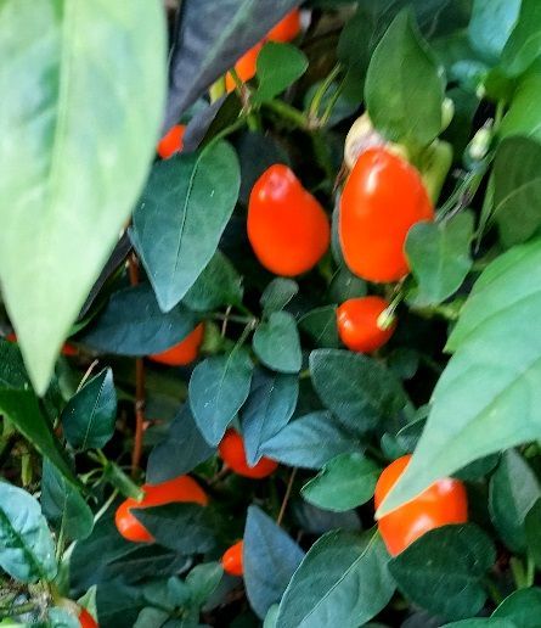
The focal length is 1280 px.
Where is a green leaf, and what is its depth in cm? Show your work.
Position in the image: (185, 218)
Opposite edges: (159, 306), (213, 143)
Span in the image = √((213 − 159)² + (306 − 143)²) = 172 px
True span ≈ 3.6 cm
Depth = focal length × true span / span in the image = 1280 × 3.6 / 172 = 26.8 cm
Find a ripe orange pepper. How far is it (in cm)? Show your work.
Position in the image: (381, 214)
Opposite edges: (372, 280), (388, 150)
Span in the image = √((388 − 372)² + (280 − 150)²) = 131 px
True span ≈ 2.6 cm
Depth = focal length × true span / span in the image = 1280 × 2.6 / 131 = 25.4 cm
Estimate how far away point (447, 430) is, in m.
0.22
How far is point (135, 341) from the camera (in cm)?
29.6
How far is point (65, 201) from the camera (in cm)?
19.4
